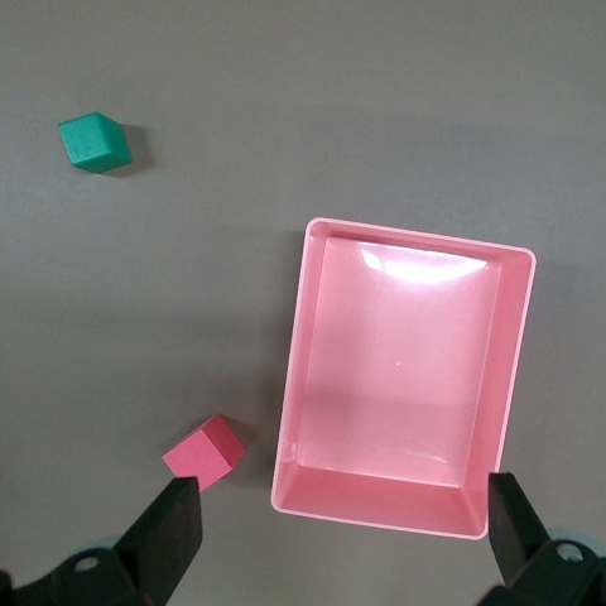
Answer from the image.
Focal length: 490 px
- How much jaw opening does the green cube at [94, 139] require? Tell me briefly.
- Best guess: 6.5 centimeters.
